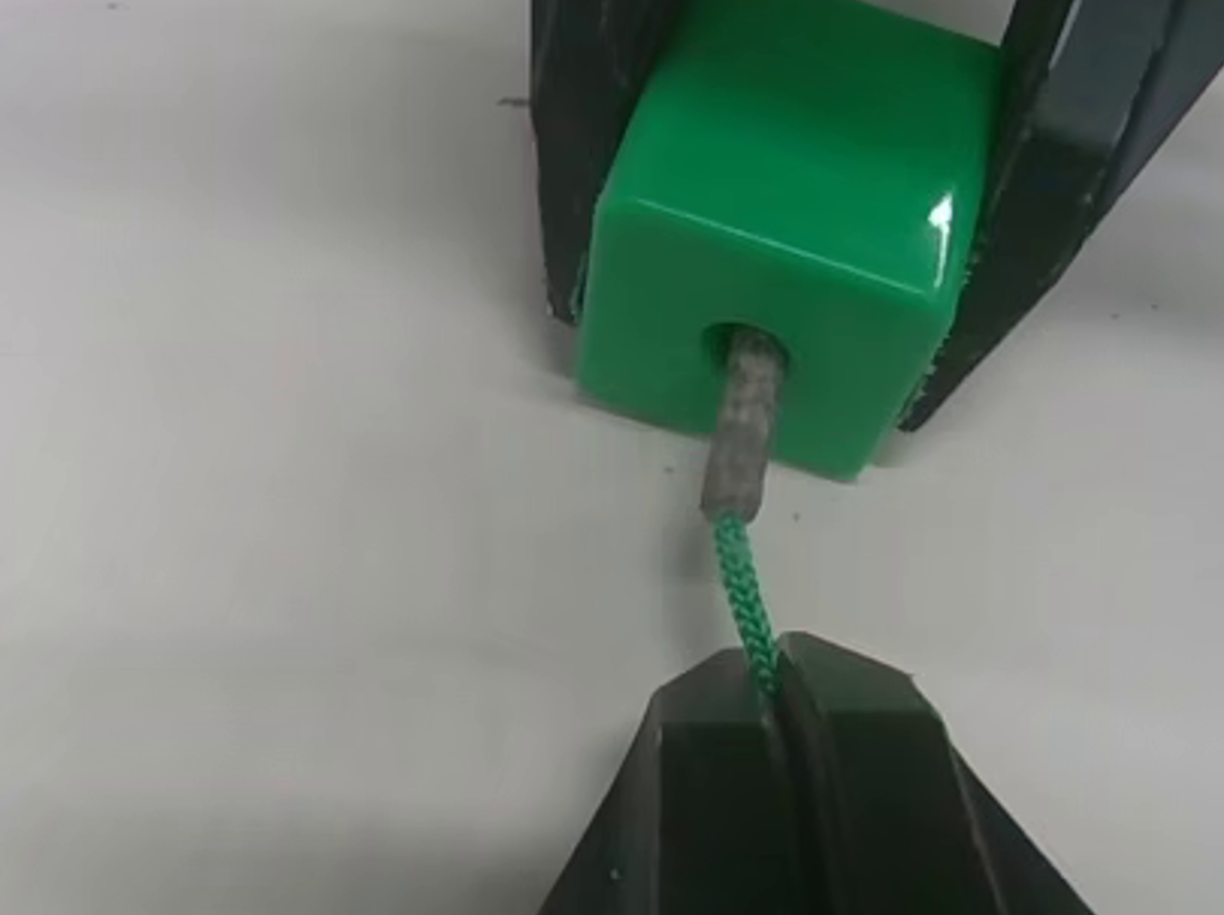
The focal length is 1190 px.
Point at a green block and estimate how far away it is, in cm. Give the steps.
Pixel: (793, 191)
Edges: (615, 164), (962, 280)
Span in the image = √((962 − 615)² + (280 − 164)²) = 366 px
Real span ≈ 2.8 cm
Distance from the camera = focal length × real span ÷ span in the image = 1190 × 2.8 ÷ 366 = 9.1 cm
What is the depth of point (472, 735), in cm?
9.7
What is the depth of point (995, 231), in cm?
9.4
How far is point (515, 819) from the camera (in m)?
0.095
